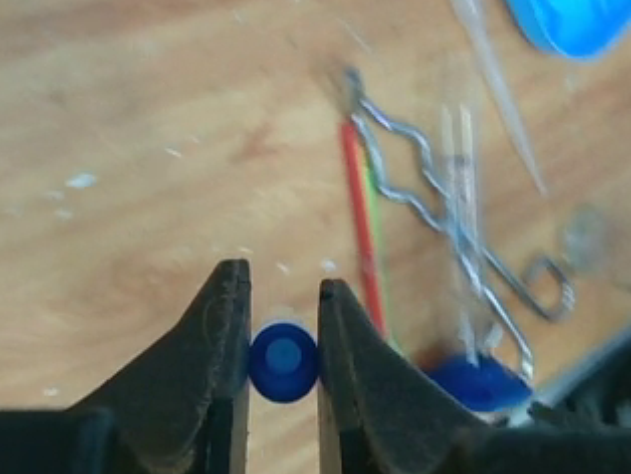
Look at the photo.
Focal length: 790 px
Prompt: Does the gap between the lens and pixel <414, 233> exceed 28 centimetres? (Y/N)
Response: Y

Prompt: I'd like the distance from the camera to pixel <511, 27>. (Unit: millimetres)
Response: 406 millimetres

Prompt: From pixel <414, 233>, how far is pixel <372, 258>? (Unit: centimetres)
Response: 3.2 centimetres

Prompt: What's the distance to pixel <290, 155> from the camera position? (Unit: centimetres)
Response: 33.4 centimetres

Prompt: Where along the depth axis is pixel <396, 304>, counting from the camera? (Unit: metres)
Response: 0.393 metres

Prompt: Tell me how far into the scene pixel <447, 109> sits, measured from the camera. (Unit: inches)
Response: 15.3 inches

